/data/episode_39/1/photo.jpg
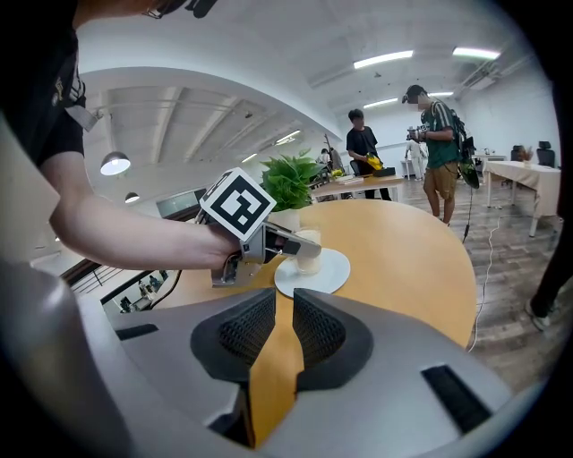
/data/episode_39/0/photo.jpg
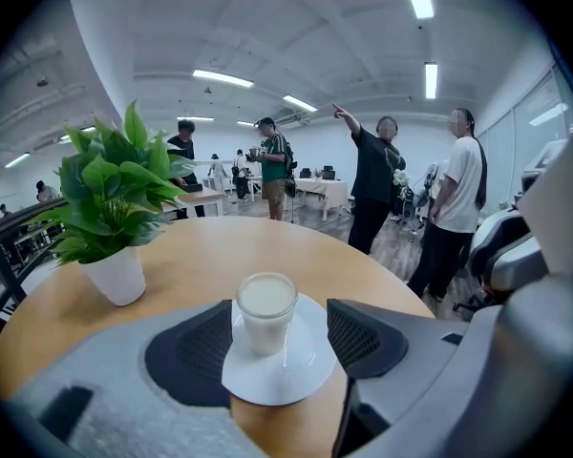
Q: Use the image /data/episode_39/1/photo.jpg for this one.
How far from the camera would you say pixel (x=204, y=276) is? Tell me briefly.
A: In camera coordinates, pixel (x=204, y=276) has a depth of 390 millimetres.
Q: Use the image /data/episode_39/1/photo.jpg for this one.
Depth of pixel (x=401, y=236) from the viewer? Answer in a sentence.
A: Relative to the camera, pixel (x=401, y=236) sits at a depth of 275 millimetres.
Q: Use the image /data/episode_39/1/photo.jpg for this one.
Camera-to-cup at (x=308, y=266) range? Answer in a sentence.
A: The z-distance from the camera to the cup at (x=308, y=266) is 248 millimetres.
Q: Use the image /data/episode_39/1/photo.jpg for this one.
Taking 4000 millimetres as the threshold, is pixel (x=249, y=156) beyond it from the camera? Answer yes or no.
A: Yes.
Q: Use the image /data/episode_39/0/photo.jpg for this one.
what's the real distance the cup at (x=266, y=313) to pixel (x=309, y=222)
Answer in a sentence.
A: The actual distance between the cup at (x=266, y=313) and pixel (x=309, y=222) is close to 2790 millimetres.
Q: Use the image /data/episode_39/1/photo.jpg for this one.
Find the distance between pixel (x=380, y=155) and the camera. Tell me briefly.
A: Along the camera's viewing axis, pixel (x=380, y=155) is 4426 millimetres out.
